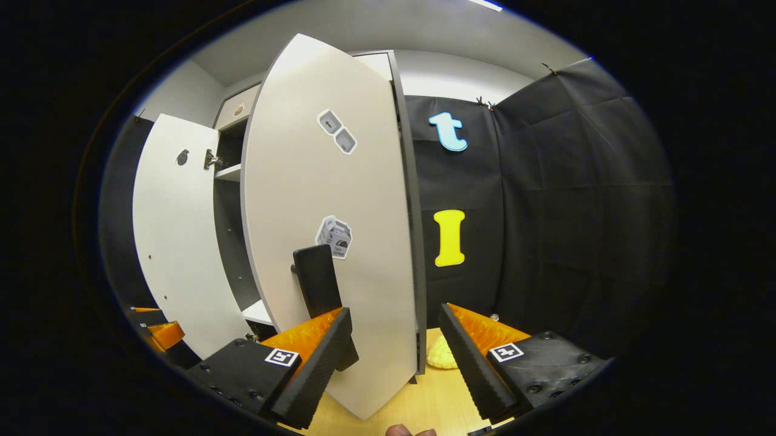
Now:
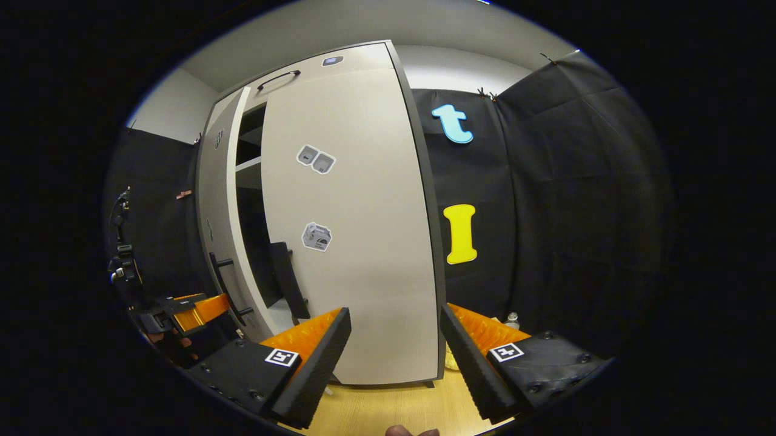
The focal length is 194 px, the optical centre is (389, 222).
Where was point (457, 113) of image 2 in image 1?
[453, 121]
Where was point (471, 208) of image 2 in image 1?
[461, 214]
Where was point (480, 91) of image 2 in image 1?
[478, 99]
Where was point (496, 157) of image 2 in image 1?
[488, 166]
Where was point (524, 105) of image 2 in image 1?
[520, 115]
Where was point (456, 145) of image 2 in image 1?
[450, 153]
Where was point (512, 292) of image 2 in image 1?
[498, 296]
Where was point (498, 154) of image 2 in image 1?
[490, 162]
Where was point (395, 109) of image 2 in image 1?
[389, 121]
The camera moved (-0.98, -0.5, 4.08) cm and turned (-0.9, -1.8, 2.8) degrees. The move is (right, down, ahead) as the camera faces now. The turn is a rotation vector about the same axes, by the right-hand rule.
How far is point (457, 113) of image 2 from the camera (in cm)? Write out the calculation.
Match in image 1: (453, 121)
Lens distortion: too large to triangulate
Estimated depth ~ 89.5 cm
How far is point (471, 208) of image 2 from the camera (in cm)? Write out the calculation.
Match in image 1: (461, 214)
Lens distortion: small
With the camera's turn undone = (461, 214) rotated by (0.9, 1.8, -2.8) degrees = (468, 207)
Shift in x = 468 - 471 = -3 px, too small to triangulate
Estimated depth ~ 92.3 cm
